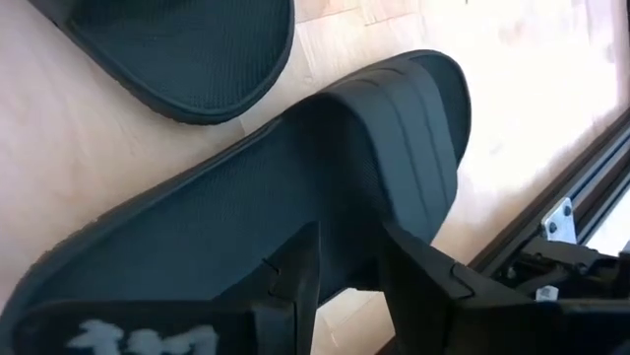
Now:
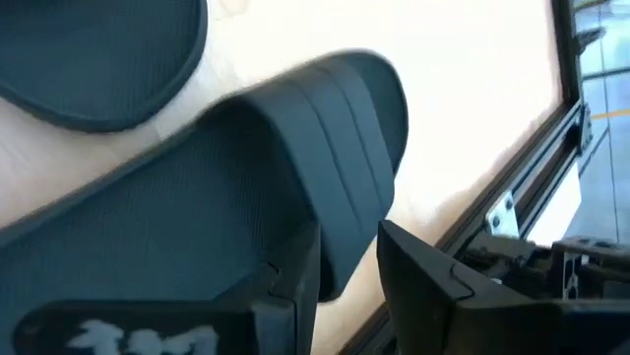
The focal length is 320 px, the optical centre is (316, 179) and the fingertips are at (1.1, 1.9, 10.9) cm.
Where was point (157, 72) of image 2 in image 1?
[251, 71]
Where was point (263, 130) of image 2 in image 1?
[347, 125]
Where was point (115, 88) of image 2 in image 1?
[217, 85]
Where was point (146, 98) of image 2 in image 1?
[240, 94]
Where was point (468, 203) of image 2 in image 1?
[523, 206]
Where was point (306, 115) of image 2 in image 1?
[387, 114]
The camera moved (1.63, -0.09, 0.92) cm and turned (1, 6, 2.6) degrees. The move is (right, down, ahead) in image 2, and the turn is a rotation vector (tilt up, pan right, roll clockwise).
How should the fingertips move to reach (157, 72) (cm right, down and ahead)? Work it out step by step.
In image 1: (251, 71)
Lens distortion: small
With the camera's turn undone = (251, 71) rotated by (-1, -6, -2.6) degrees = (211, 78)
Disparity in x = 211 - 157 = 54 px
Pixels from centre = 211 - 316 = -105 px
Depth = (focal length · move right - pixels from centre · move ahead) / disparity = (320 · 1.63 - (-105) · 0.92) / 54 = (521.6 - (-96.6)) / 54 = 618.2 / 54 = 11.4 cm
Right of the camera = (x - centre x) · depth / focal length = (157 - 316) · 11.4 / 320 = -5.7 cm
Down from the camera = (y - centre y) · depth / focal length = (72 - 179) · 11.4 / 320 = -3.8 cm
From the fingertips = (right, down, depth) - fingertips = (-5.7, -3.8, 11.4) - (1.1, 1.9, 10.9) = (-6.8, -5.7, 0.5) cm
Would the fingertips close on that exact spot? no
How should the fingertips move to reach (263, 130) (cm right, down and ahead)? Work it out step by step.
In image 1: (347, 125)
Lens distortion: small
With the camera's turn undone = (347, 125) rotated by (-1, -6, -2.6) degrees = (311, 130)
Disparity in x = 311 - 263 = 48 px
Pixels from centre = 311 - 316 = -5 px
Depth = (focal length · move right - pixels from centre · move ahead) / disparity = (320 · 1.63 - (-5) · 0.92) / 48 = (521.6 - (-4.6)) / 48 = 526.2 / 48 = 11.0 cm
Right of the camera = (x - centre x) · depth / focal length = (263 - 316) · 11.0 / 320 = -1.8 cm
Down from the camera = (y - centre y) · depth / focal length = (130 - 179) · 11.0 / 320 = -1.7 cm
From the fingertips = (right, down, depth) - fingertips = (-1.8, -1.7, 11.0) - (1.1, 1.9, 10.9) = (-2.9, -3.6, 0.1) cm
Would the fingertips close on that exact spot? no
